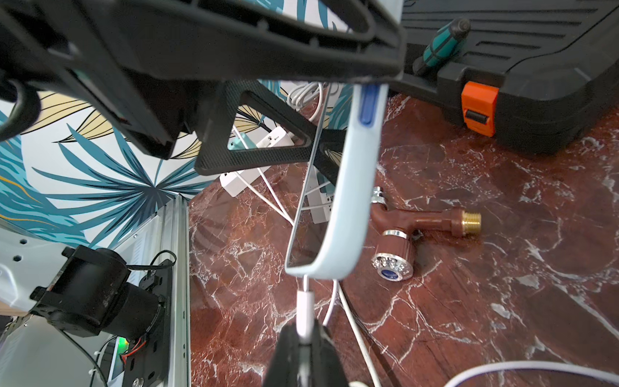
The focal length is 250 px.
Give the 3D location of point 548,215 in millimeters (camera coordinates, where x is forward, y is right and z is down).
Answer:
(220, 207, 18)

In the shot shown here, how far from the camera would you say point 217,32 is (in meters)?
0.055

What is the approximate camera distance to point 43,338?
1.664 feet

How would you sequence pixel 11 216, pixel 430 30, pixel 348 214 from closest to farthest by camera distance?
pixel 348 214
pixel 430 30
pixel 11 216

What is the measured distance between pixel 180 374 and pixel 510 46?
50.5 cm

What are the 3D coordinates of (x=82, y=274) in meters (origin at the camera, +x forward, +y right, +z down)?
(0.279, -0.265, 0.088)

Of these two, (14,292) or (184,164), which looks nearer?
(14,292)

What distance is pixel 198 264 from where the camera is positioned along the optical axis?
419 millimetres

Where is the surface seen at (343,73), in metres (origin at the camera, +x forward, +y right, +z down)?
(0.074, 0.010, -0.033)

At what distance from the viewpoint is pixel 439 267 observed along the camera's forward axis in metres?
0.237

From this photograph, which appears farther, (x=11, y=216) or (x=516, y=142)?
(x=11, y=216)

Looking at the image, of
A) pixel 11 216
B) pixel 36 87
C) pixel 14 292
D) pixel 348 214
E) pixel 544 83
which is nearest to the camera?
pixel 348 214

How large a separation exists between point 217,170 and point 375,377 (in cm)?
18.9

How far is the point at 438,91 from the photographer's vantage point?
0.994ft

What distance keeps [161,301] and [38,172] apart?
15.47 inches

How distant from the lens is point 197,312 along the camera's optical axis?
0.353 m

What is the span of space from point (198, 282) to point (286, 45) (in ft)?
1.334

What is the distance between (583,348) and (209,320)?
36.6 cm

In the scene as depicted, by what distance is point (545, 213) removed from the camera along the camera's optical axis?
0.222 meters

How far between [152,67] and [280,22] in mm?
33

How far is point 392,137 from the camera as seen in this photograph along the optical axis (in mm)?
373

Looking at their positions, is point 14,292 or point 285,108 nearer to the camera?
point 285,108

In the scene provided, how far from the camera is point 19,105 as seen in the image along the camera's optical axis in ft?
0.289
